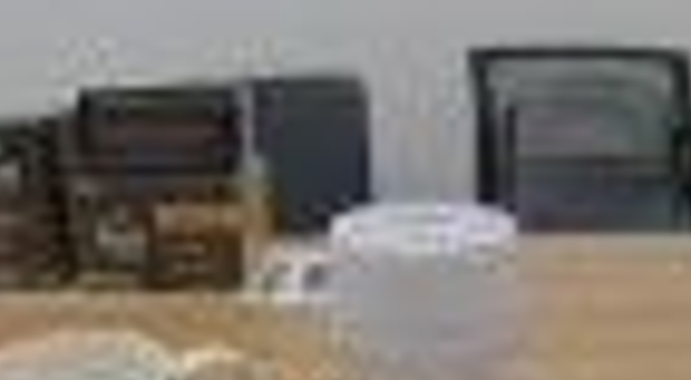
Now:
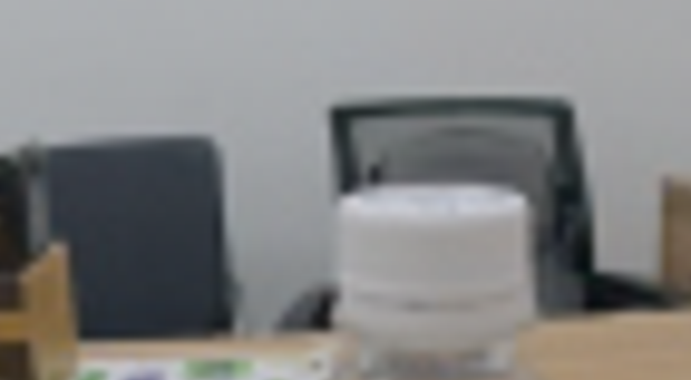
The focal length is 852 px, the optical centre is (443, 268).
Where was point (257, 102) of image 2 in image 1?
[401, 40]
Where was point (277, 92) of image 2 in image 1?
[419, 32]
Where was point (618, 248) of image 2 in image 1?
out of view
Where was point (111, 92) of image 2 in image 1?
[263, 32]
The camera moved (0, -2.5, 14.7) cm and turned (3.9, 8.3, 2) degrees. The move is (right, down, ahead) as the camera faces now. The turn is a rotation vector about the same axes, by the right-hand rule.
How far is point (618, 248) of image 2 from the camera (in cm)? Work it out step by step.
Match in image 1: out of view, so can't triangulate
Depth ≈ 193.9 cm
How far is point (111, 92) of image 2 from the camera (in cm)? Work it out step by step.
Match in image 1: (263, 32)
Lens distortion: too large to triangulate
Depth ≈ 162.1 cm
